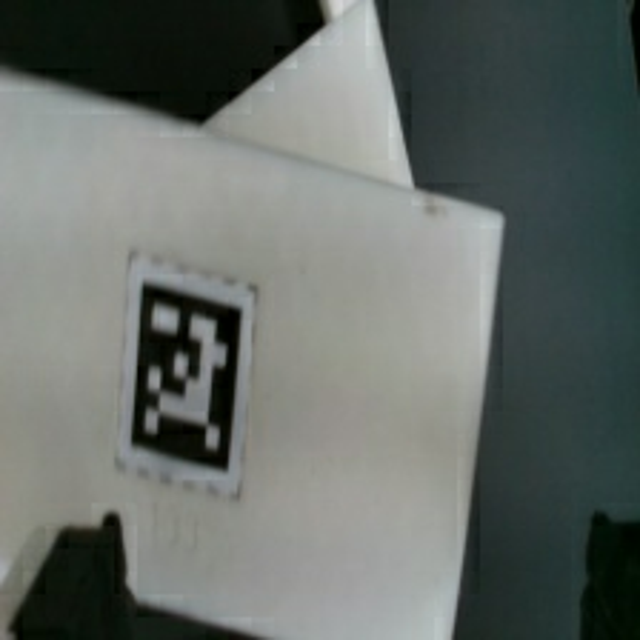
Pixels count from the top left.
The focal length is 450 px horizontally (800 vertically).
Operator: In this image, is the point at (x=392, y=512) over 18 cm away from the camera? Write 1 for yes and 0 for no.
Robot: 0
Operator: In this image, is the point at (x=415, y=167) over 51 cm away from the camera? Write 1 for yes and 0 for no.
Robot: 0
Operator: In this image, is the point at (x=592, y=58) over 20 cm away from the camera? Write 1 for yes and 0 for no.
Robot: 1
Operator: In this image, is the point at (x=358, y=158) over 23 cm away from the camera? Write 1 for yes and 0 for no.
Robot: 0
Operator: In this image, is the point at (x=7, y=258) over 7 cm away from the camera? Write 1 for yes and 0 for no.
Robot: 1
Operator: In this image, is the point at (x=190, y=141) over 20 cm away from the camera? Write 1 for yes and 0 for no.
Robot: 0
Operator: What is the distance between the camera and the point at (x=281, y=124)?
Robot: 12 cm
Operator: Distance of the point at (x=190, y=141) relative to the point at (x=592, y=58)?
Robot: 25 cm
